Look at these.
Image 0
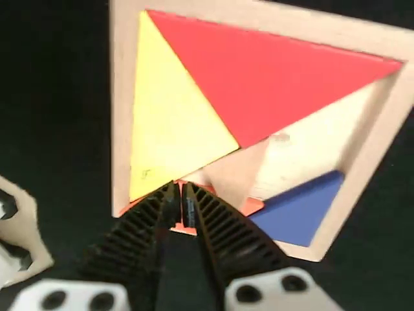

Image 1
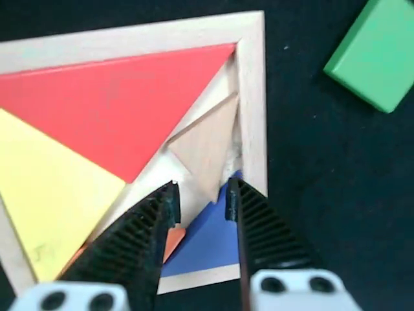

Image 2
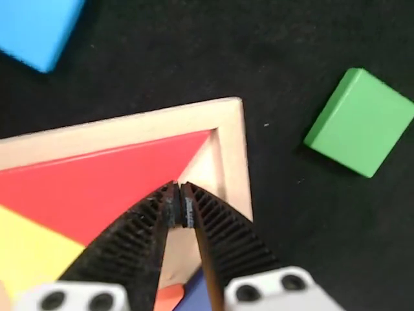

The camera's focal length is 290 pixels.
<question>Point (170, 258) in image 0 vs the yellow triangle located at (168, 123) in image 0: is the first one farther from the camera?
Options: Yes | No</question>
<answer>Yes</answer>
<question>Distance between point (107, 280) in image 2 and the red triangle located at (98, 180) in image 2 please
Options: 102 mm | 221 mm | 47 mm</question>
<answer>47 mm</answer>
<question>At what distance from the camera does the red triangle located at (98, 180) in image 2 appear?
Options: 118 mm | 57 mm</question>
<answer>118 mm</answer>
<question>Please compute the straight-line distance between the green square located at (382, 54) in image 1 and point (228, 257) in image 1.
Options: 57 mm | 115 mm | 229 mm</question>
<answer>115 mm</answer>
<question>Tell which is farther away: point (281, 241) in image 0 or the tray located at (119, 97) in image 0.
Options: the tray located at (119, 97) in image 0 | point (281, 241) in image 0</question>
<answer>point (281, 241) in image 0</answer>
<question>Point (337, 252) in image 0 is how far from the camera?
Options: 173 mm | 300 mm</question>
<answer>173 mm</answer>
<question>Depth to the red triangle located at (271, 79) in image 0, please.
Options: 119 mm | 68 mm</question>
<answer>119 mm</answer>
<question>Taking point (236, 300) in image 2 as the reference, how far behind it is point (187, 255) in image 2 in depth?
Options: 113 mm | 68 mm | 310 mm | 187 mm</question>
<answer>68 mm</answer>
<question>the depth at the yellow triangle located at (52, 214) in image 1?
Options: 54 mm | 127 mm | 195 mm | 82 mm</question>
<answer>127 mm</answer>
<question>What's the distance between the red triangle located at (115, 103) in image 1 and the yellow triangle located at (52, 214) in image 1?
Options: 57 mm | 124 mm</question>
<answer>57 mm</answer>
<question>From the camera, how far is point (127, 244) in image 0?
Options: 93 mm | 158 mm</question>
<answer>93 mm</answer>
